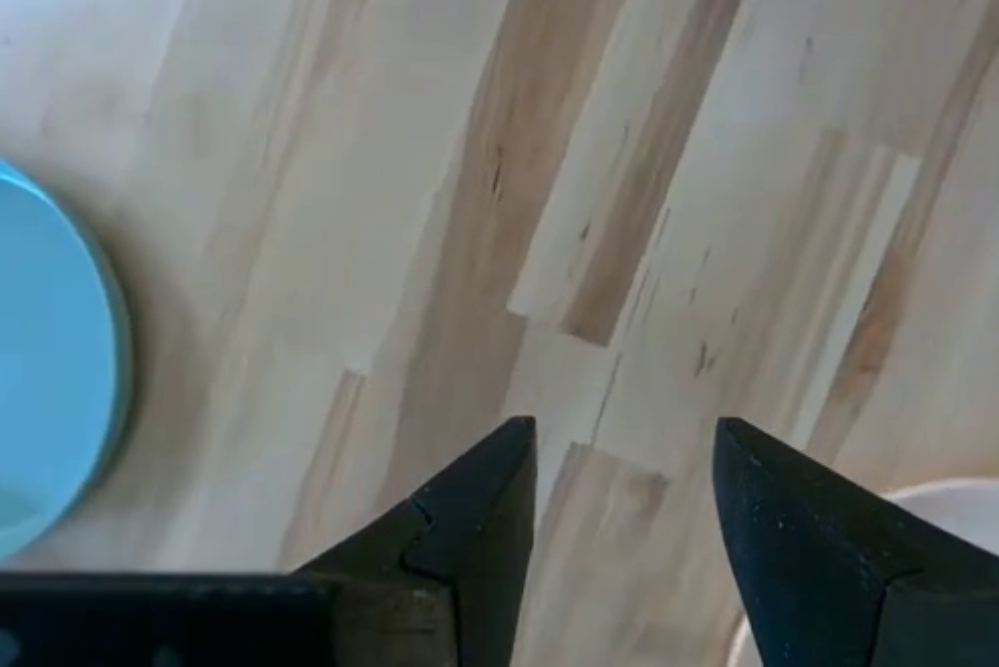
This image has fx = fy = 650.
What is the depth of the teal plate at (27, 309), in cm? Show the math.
Real span ≈ 15.6 cm
Edge pixels: (28, 180), (28, 543)
Span in the image = 543 - 180 = 363 px
Depth = focal length × real span / span in the image = 650 × 15.6 / 363 = 27.9 cm
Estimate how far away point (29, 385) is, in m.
0.288
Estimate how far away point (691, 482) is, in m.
0.264
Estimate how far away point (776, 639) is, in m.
0.082
